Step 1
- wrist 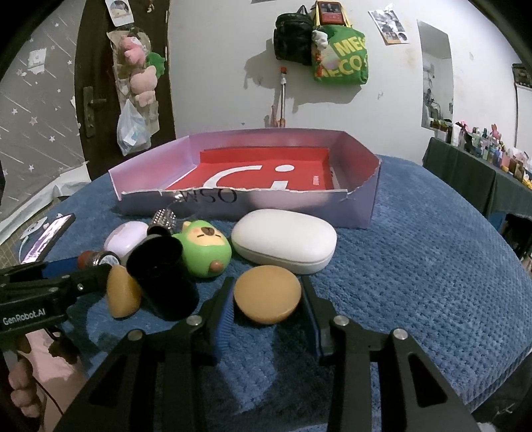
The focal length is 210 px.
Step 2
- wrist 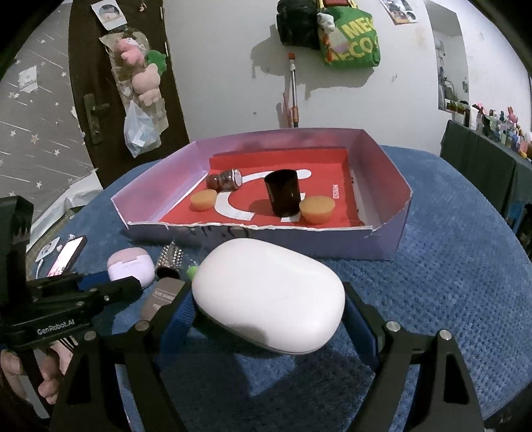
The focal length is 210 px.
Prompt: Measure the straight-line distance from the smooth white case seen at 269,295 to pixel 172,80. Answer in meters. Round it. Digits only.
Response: 1.54

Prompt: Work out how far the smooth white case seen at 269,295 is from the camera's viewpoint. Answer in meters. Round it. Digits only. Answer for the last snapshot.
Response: 0.09

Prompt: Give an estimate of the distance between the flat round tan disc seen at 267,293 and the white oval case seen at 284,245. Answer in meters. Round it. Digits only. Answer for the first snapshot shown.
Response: 0.04

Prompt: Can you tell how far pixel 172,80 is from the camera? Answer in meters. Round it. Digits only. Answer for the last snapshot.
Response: 1.00

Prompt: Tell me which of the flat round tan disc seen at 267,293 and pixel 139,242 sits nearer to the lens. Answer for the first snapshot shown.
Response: flat round tan disc seen at 267,293

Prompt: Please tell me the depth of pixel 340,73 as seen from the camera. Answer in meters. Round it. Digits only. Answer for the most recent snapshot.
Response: 0.86

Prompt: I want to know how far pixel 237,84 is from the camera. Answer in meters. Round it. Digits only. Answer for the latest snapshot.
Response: 1.03

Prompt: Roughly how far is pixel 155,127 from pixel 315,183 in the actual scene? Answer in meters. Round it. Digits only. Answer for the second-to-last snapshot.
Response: 1.25

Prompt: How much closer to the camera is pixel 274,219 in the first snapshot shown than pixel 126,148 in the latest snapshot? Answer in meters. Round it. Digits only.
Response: 0.64

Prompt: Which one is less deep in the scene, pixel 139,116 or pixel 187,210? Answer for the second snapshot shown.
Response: pixel 187,210

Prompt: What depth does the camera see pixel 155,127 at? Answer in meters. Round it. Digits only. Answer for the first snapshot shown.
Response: 1.05

